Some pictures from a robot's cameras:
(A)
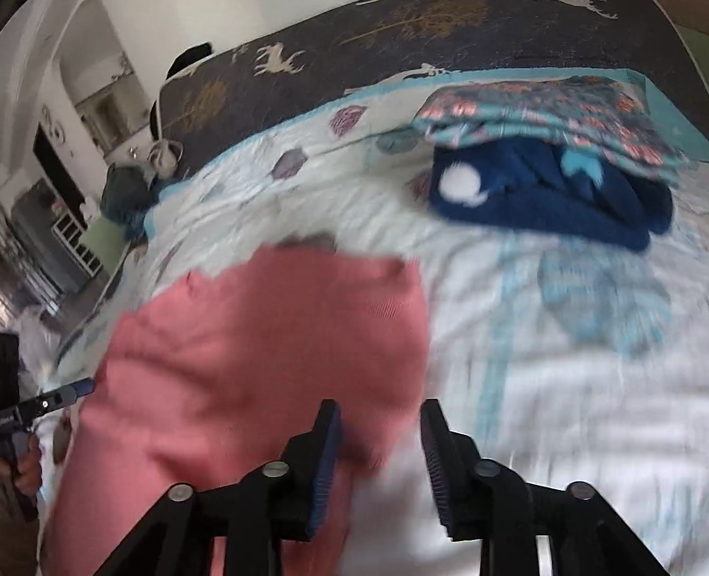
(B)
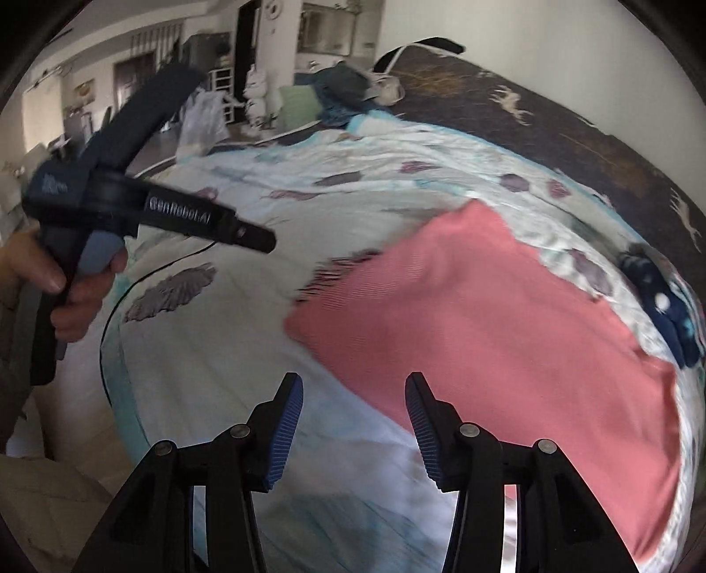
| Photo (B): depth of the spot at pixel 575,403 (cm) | 15 |
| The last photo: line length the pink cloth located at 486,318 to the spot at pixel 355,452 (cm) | 14 |
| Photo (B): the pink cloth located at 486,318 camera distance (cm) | 20 |
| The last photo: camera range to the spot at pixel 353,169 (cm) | 63 |
